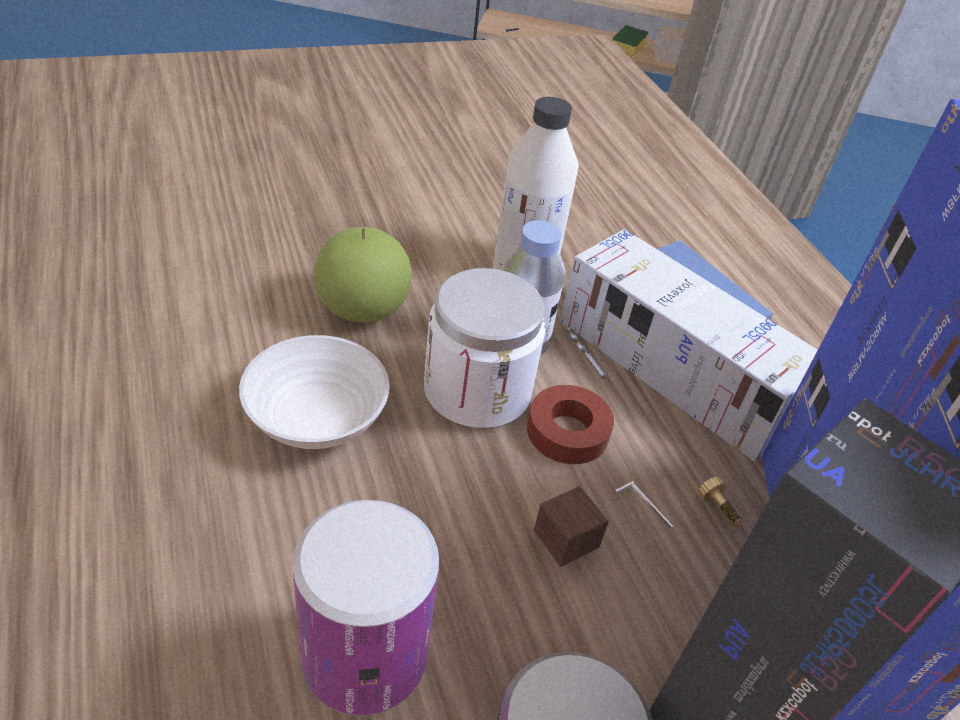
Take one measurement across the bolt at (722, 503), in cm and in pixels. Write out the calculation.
Actual size ~ 3.7 cm
Endpoints: (706, 481), (738, 524)
Size in the image = sqrt((738 - 706)**2 + (524 - 481)**2) = 54 px
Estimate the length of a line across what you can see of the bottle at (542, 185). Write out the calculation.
Actual size ~ 5.8 cm
Endpoints: (505, 180), (573, 190)
Size in the image = sqrt((573 - 505)**2 + (190 - 180)**2) = 69 px
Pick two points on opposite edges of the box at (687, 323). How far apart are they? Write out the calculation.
Actual size ~ 9.5 cm
Endpoints: (649, 385), (712, 284)
Size in the image = sqrt((712 - 649)**2 + (385 - 284)**2) = 119 px
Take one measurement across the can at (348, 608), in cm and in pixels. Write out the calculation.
Actual size ~ 6.9 cm
Endpoints: (296, 608), (433, 608)
Size in the image = 433 - 296 = 137 px
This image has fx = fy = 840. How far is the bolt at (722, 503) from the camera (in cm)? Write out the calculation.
Distance = focal length * actual size / size in the image = 840 * 3.7 / 54 = 57.6 cm
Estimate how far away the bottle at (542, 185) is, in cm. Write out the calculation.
Distance = focal length * actual size / size in the image = 840 * 5.8 / 69 = 70.6 cm
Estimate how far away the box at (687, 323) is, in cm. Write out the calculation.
Distance = focal length * actual size / size in the image = 840 * 9.5 / 119 = 67.1 cm
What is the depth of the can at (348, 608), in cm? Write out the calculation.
Distance = focal length * actual size / size in the image = 840 * 6.9 / 137 = 42.3 cm
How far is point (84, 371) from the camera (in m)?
0.643
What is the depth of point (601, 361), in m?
0.712
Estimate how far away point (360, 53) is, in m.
1.078
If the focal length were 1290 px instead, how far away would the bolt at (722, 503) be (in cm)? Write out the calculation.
Distance = focal length * actual size / size in the image = 1290 * 3.7 / 54 = 88.4 cm
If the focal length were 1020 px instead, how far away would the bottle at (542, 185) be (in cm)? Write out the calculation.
Distance = focal length * actual size / size in the image = 1020 * 5.8 / 69 = 85.7 cm
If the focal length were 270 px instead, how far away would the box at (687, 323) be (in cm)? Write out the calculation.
Distance = focal length * actual size / size in the image = 270 * 9.5 / 119 = 21.6 cm
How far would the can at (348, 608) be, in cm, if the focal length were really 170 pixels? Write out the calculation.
Distance = focal length * actual size / size in the image = 170 * 6.9 / 137 = 8.6 cm
